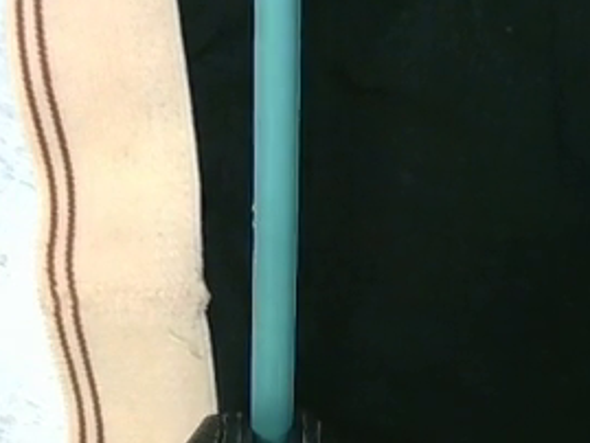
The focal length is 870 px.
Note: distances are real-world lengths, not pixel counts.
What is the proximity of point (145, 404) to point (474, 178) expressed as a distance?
0.260ft

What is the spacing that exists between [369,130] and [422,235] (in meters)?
0.020

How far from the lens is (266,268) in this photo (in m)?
0.133

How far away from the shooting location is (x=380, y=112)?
15.2 centimetres

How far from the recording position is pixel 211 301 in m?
0.168

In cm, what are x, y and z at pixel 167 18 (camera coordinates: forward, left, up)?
(17.0, 2.4, 3.8)

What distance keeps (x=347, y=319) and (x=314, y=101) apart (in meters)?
0.038

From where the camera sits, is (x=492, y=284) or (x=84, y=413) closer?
(x=492, y=284)

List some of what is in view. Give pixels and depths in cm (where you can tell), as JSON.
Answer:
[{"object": "black underwear", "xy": [520, 58], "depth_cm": 14.7}, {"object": "teal hanger", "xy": [275, 123]}]

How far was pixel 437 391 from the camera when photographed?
0.149 metres

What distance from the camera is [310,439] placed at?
0.124 m

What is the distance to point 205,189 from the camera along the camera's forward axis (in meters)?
0.167

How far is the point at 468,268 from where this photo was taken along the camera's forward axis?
14.8 cm

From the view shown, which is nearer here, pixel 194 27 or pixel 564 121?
pixel 564 121

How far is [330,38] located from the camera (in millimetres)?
154

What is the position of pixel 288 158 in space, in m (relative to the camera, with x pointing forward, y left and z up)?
(0.135, 0.001, 0.009)

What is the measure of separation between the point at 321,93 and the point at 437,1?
2.5 cm
